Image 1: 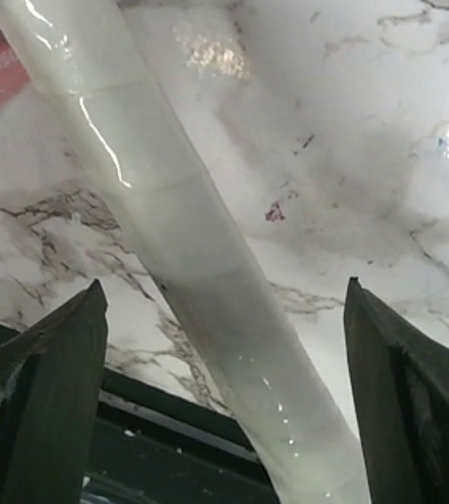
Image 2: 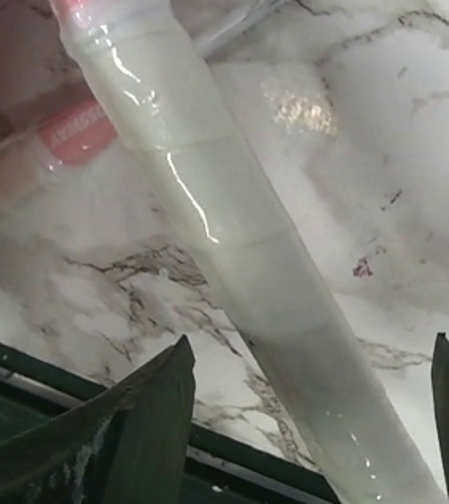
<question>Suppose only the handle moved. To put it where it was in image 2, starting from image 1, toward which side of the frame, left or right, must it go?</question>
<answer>right</answer>
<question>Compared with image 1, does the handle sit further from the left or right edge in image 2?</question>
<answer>left</answer>
